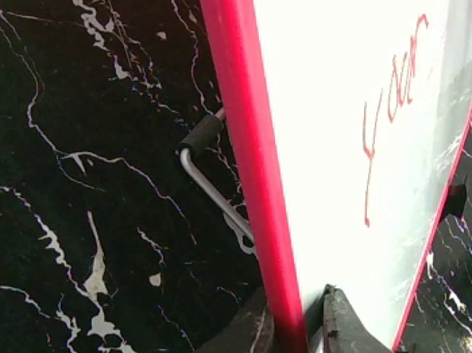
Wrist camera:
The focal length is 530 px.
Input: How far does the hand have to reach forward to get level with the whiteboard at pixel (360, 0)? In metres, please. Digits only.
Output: 0.043
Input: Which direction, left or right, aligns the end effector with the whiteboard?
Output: right
